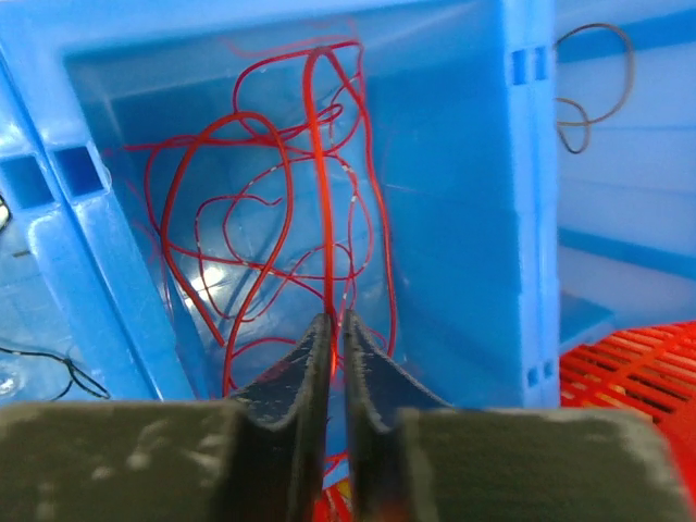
the point at (176, 22) vs the point at (487, 295), which is further away -> The point at (487, 295).
Which is nearest the camera out of the point at (52, 186) and the point at (193, 162)? -> The point at (52, 186).
How far away from the viewer does the point at (78, 71) sit? A rough figure will do. Don't use digits. -> Ten centimetres.
